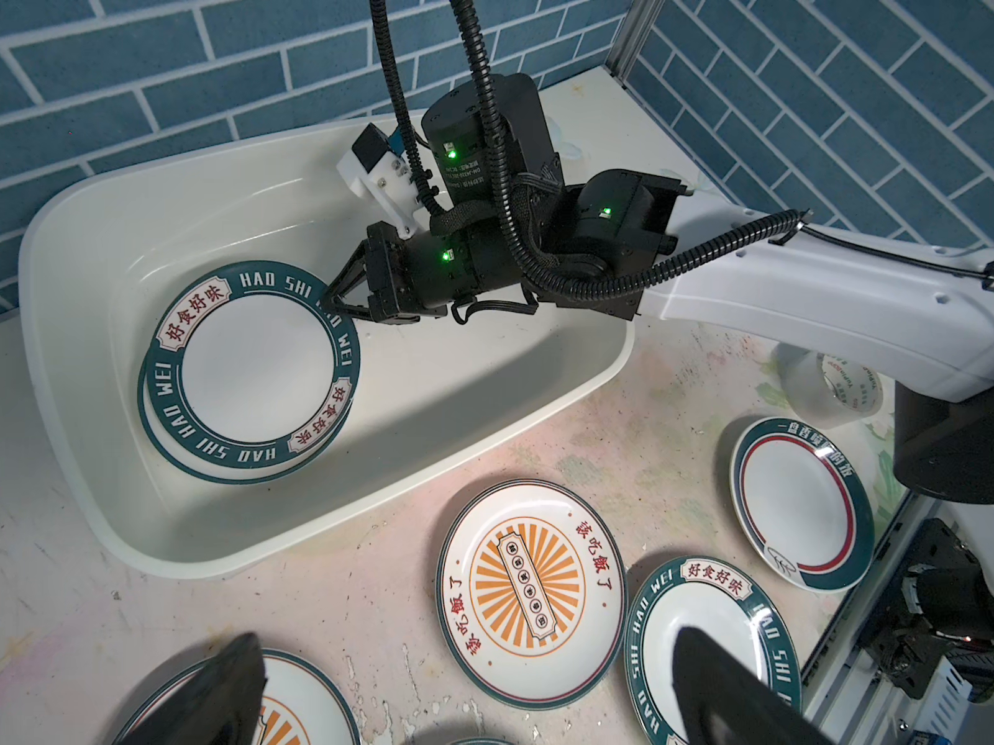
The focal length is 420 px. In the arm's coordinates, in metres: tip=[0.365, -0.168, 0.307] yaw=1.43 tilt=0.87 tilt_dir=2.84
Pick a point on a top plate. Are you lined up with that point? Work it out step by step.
Top plate: pixel (257, 368)
Spot straight below the gripper: (394, 606)
Offset right in the picture ≈ -0.142 m
Offset up in the picture ≈ 0.194 m
Picture right, in the arm's axes = (cos(yaw), sin(yaw)) = (cos(1.43), sin(1.43)) = (0.140, 0.990)
Picture up, in the arm's axes = (-sin(yaw), cos(yaw)) = (-0.990, 0.140)
Move = offset right × picture right + offset up × picture up = -0.142 × (0.140, 0.990) + 0.194 × (-0.990, 0.140) = (-0.212, -0.113) m
Target = tip + move = (0.365, -0.168) + (-0.212, -0.113) = (0.153, -0.281) m
Length of the move = √((-0.212)² + (-0.113)²) = 0.240 m
Lined up (within 0.02 m)? 0.240 ≥ 0.02, so no
